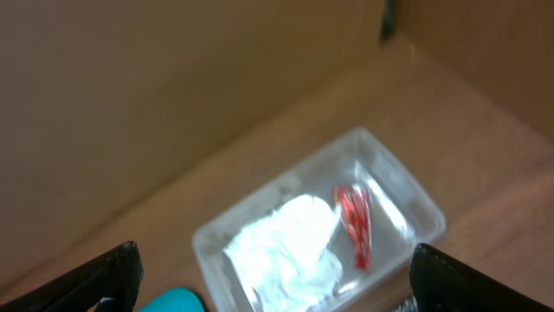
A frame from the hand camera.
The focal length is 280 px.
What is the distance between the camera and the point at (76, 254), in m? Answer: ~0.568 m
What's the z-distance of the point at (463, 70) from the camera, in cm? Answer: ~54.4 cm
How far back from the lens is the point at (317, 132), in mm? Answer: ~568 mm
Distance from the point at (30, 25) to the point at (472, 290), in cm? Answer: ~39.5 cm
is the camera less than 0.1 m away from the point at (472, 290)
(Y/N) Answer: Y
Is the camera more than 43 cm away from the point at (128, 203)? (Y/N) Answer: Y
